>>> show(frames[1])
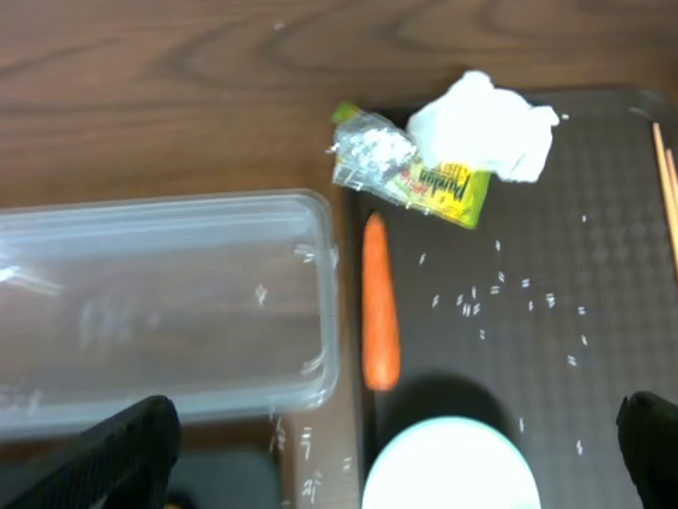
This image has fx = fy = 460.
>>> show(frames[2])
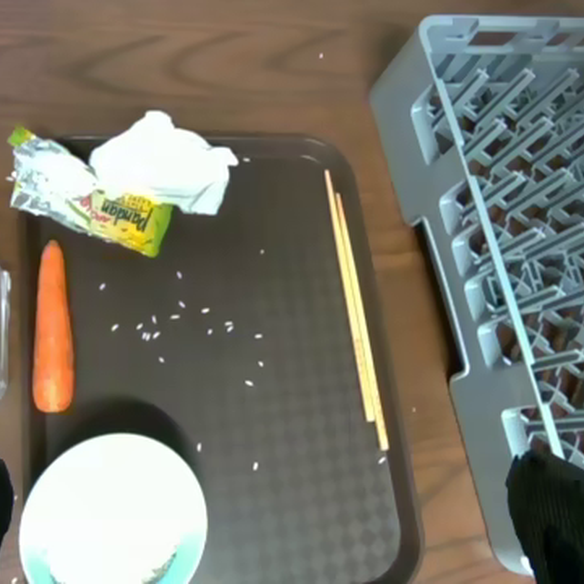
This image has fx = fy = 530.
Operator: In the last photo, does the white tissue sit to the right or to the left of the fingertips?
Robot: left
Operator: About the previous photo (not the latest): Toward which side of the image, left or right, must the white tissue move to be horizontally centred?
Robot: left
